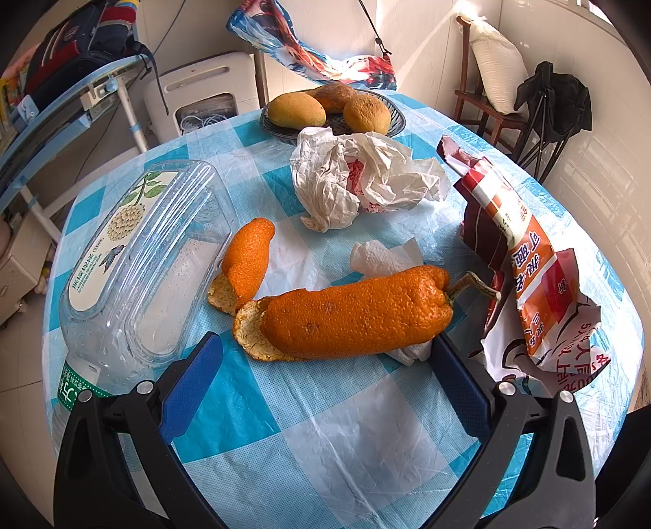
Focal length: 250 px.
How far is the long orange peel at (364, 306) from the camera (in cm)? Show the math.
Physical size ~ 2.9 cm
Edges: (360, 281), (373, 353)
Apparent size = sqrt((373 - 360)**2 + (353 - 281)**2) = 73 px
Depth = focal length * physical size / apparent size = 250 * 2.9 / 73 = 9.9 cm
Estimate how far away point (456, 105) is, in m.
0.89
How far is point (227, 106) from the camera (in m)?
0.64
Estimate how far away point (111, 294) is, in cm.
6.4
